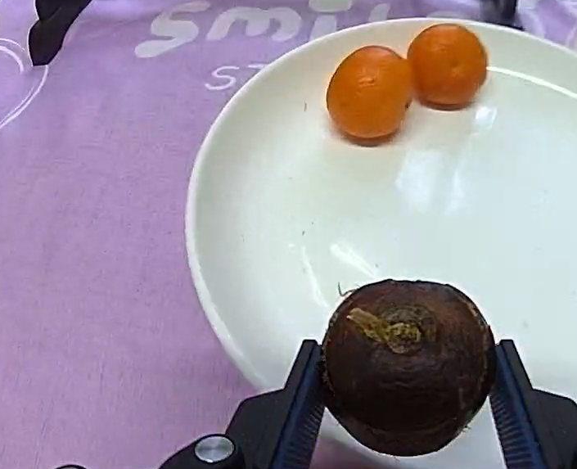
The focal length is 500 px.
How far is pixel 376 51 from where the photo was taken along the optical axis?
22.7 cm

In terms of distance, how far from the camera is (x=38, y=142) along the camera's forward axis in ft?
0.908

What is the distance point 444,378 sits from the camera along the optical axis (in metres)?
0.101

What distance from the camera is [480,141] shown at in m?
0.247

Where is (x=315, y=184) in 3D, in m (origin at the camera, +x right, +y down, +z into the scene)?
(0.013, -0.024, 0.238)

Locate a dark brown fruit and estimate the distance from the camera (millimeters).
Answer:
(411, 367), 102 millimeters

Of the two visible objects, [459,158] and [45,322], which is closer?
[45,322]

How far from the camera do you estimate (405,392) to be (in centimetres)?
10.1

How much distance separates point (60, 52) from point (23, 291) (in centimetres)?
21.0

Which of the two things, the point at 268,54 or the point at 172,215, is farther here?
the point at 268,54

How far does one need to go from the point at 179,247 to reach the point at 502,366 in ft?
0.530

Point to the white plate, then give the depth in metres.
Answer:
(543, 215), 0.218 metres

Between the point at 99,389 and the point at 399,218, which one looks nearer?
the point at 99,389

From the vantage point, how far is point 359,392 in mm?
105

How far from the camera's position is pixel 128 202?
0.245 m

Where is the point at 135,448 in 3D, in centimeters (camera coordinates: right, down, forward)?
(-6.3, 8.2, 17.9)

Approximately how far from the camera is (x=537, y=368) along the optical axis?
0.174 m

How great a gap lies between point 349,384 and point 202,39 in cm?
27.3

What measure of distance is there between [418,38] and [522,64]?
0.226ft
